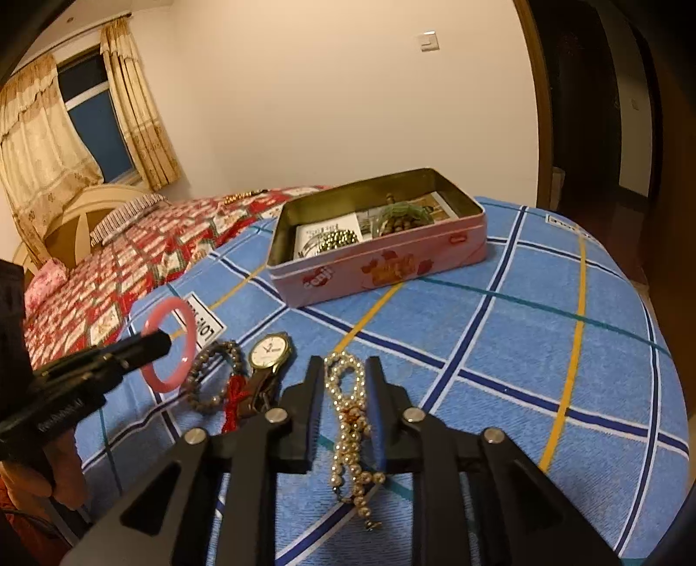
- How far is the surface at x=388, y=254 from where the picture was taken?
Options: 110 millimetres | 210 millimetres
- 210 millimetres
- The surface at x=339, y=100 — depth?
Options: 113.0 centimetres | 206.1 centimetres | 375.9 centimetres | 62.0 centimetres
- 113.0 centimetres
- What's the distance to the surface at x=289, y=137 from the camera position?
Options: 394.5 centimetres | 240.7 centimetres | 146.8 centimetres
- 146.8 centimetres
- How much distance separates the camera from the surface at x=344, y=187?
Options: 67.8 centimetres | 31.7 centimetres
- 31.7 centimetres
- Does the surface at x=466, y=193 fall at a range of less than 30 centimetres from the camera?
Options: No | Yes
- Yes
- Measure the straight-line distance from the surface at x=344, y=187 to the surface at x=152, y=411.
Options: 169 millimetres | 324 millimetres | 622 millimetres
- 324 millimetres
